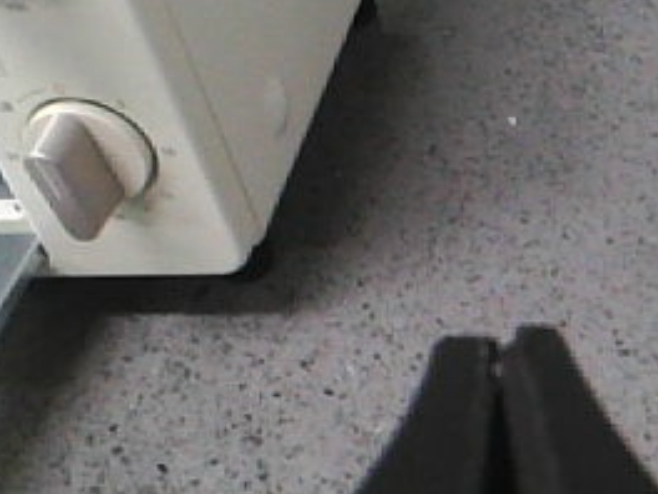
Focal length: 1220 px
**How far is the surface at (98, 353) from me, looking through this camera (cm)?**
41.0 centimeters

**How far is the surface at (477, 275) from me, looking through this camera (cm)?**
38.9 centimeters

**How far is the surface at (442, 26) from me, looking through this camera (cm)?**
49.4 centimeters

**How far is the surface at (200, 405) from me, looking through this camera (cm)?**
38.3 centimeters

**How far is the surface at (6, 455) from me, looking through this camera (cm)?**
39.0 centimeters

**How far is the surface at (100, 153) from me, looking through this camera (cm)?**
34.8 centimeters

